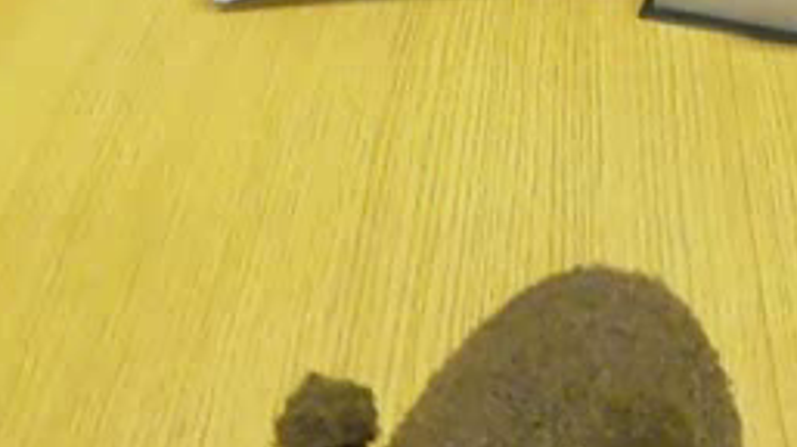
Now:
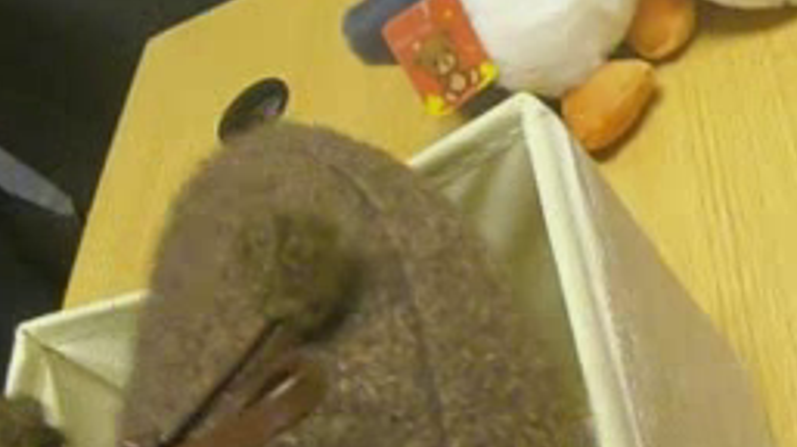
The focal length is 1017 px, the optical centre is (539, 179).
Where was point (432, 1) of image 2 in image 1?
out of view
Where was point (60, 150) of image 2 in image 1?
out of view
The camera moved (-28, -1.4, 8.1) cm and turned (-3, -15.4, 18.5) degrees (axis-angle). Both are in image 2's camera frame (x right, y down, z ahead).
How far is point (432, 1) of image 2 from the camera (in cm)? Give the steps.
Same point in image 1: out of view, so can't triangulate
Depth ≈ 41.5 cm
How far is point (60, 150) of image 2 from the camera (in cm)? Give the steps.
Same point in image 1: out of view, so can't triangulate
Depth ≈ 95.9 cm
